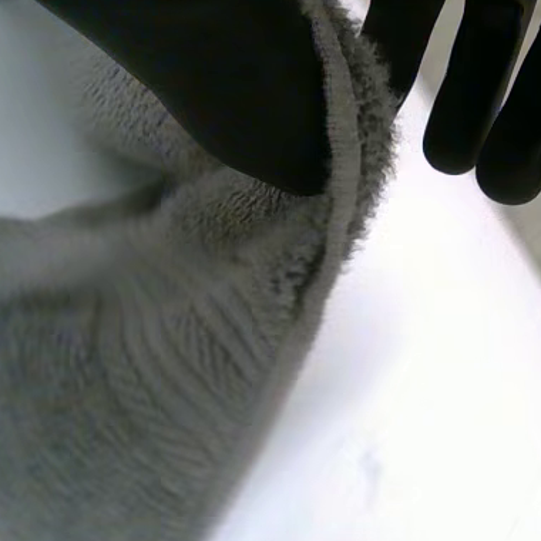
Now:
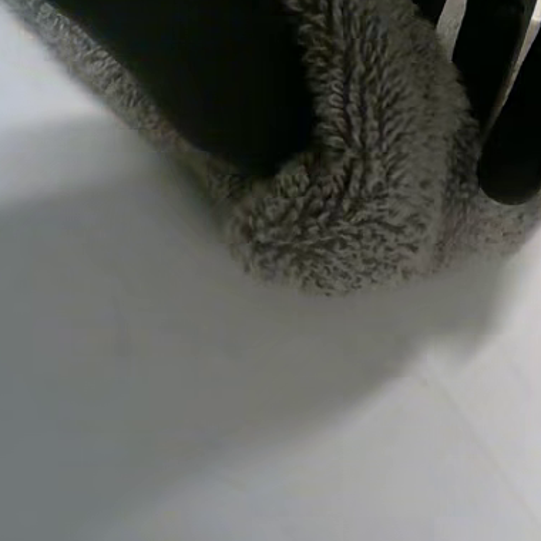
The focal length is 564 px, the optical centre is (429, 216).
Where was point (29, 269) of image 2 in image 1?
out of view
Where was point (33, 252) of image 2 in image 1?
out of view
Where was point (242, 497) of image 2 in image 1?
out of view
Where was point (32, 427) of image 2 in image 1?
out of view
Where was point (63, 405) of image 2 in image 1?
out of view
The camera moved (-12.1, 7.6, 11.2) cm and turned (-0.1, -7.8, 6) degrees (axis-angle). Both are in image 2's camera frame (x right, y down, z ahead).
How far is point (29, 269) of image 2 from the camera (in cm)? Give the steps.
Match in image 1: out of view, so can't triangulate
Estimated depth ≈ 9.7 cm
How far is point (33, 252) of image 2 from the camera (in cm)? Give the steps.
Match in image 1: out of view, so can't triangulate
Estimated depth ≈ 9.9 cm
